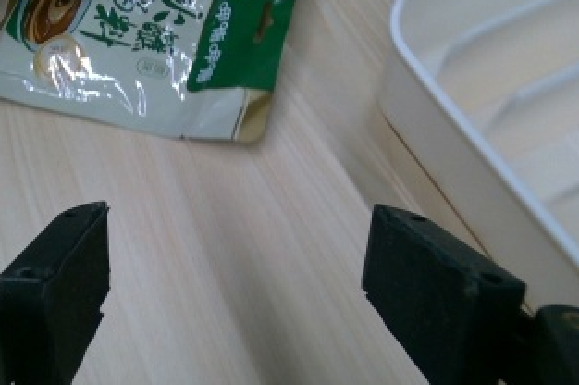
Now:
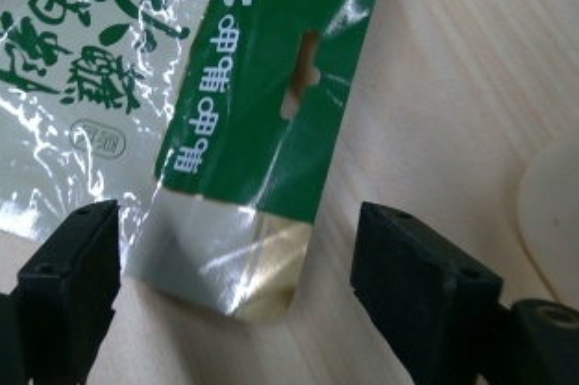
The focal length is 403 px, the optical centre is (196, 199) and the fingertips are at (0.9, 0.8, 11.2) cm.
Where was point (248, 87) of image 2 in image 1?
[236, 35]
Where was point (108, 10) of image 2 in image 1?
[157, 4]
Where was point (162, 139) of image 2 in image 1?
[190, 67]
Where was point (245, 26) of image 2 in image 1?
[233, 6]
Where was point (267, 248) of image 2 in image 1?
[249, 106]
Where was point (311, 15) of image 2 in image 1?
out of view
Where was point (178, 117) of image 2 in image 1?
[199, 56]
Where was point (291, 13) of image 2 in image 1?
out of view
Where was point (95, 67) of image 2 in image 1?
[151, 32]
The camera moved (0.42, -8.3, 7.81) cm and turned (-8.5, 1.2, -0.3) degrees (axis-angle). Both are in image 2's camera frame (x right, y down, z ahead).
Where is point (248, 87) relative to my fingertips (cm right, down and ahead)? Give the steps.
In image 1: (236, 35)
Lens distortion: small
Without the rotation = (236, 35) rotated by (8.5, -1.2, 0.3) degrees = (231, -39)
Disparity in y = -39 - 87 = -126 px
Pixels from centre = -39 - 199 = -238 px
Depth = (focal length * move down - pixels from centre * move ahead) / disparity = (403 * (-8.3) - (-238) * 7.81) / (-126) = (-3344.9 - (-1858.78)) / (-126) = -1486.12 / (-126) = 11.8 cm
Right of the camera = (x - centre x) * depth / focal length = (248 - 196) * 11.8 / 403 = 1.5 cm
Down from the camera = (y - centre y) * depth / focal length = (87 - 199) * 11.8 / 403 = -3.3 cm
Offset = (right, down, depth) - fingertips = (1.5, -3.3, 11.8) - (0.9, 0.8, 11.2) = (0.6, -4.1, 0.6) cm
Between the fingers? no
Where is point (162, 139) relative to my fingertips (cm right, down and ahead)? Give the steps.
In image 1: (190, 67)
Lens distortion: small
Without the rotation = (190, 67) rotated by (8.5, -1.2, 0.3) degrees = (182, -3)
Disparity in y = -3 - 139 = -142 px
Pixels from centre = -3 - 199 = -202 px
Depth = (focal length * move down - pixels from centre * move ahead) / disparity = (403 * (-8.3) - (-202) * 7.81) / (-142) = (-3344.9 - (-1577.62)) / (-142) = -1767.28 / (-142) = 12.4 cm
Right of the camera = (x - centre x) * depth / focal length = (162 - 196) * 12.4 / 403 = -1.0 cm
Down from the camera = (y - centre y) * depth / focal length = (139 - 199) * 12.4 / 403 = -1.8 cm
Offset = (right, down, depth) - fingertips = (-1.0, -1.8, 12.4) - (0.9, 0.8, 11.2) = (-1.9, -2.6, 1.2) cm
Between the fingers? no
